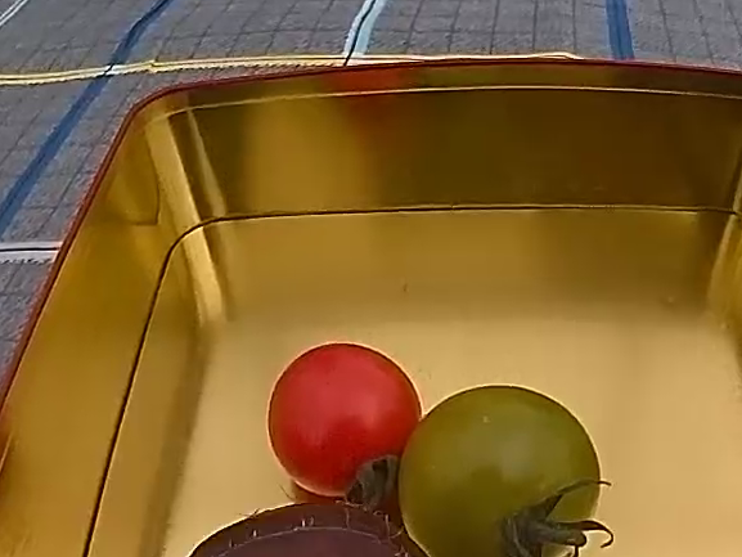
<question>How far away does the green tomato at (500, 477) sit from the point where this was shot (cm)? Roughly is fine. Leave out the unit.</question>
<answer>13</answer>
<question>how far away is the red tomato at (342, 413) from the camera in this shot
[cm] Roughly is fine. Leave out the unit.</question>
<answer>15</answer>
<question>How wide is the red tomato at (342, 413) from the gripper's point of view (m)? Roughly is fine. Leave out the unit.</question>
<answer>0.03</answer>
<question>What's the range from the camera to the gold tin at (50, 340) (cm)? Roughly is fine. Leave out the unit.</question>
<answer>15</answer>
